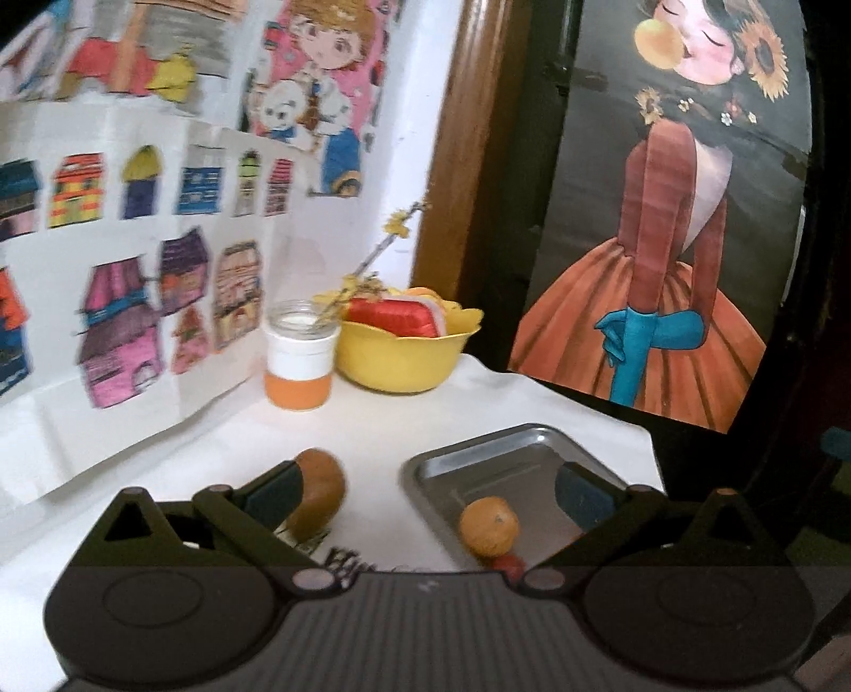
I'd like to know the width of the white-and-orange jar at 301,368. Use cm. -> Probably around 7.4 cm.
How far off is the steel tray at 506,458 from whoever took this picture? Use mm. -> About 411 mm.
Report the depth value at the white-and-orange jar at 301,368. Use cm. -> Close to 40.1 cm.
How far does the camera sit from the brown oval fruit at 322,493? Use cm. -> 26.9 cm from the camera.
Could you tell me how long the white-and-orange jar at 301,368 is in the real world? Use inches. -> About 4.9 in.
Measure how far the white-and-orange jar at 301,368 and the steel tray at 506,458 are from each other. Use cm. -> I get 23.8 cm.
